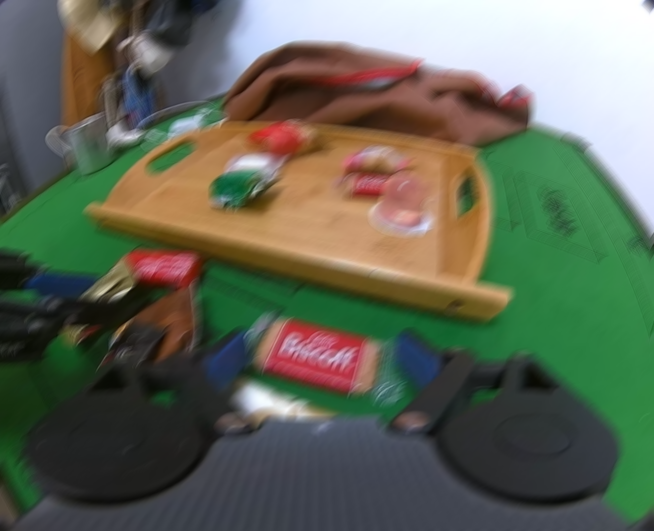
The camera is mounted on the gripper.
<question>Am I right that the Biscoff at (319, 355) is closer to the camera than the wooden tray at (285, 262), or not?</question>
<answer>yes</answer>
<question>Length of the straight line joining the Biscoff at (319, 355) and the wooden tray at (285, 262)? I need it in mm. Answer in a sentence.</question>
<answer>The distance from the Biscoff at (319, 355) to the wooden tray at (285, 262) is 65 millimetres.</answer>
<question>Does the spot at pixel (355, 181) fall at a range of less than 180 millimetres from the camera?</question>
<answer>no</answer>
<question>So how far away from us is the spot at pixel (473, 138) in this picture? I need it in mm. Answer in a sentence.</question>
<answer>The spot at pixel (473, 138) lies at roughly 376 millimetres from the camera.</answer>
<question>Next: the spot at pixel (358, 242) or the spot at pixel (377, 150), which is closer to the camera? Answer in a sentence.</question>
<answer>Of the two, the spot at pixel (358, 242) and the spot at pixel (377, 150), the one nearest the camera is the spot at pixel (358, 242).</answer>
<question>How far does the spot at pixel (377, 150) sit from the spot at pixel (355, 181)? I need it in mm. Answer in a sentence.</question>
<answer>distance from the spot at pixel (355, 181) to the spot at pixel (377, 150) is roughly 47 millimetres</answer>
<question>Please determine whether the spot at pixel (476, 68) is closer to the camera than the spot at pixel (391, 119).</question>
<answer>no</answer>
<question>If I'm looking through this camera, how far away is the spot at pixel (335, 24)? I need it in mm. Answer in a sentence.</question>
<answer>By my estimate, the spot at pixel (335, 24) is 651 millimetres from the camera.</answer>
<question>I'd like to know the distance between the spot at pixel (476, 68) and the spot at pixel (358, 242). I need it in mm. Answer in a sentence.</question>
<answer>The spot at pixel (476, 68) and the spot at pixel (358, 242) are 694 millimetres apart.</answer>
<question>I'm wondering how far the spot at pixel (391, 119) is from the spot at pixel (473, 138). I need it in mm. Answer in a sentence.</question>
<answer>The direct distance between the spot at pixel (473, 138) and the spot at pixel (391, 119) works out to 136 millimetres.</answer>
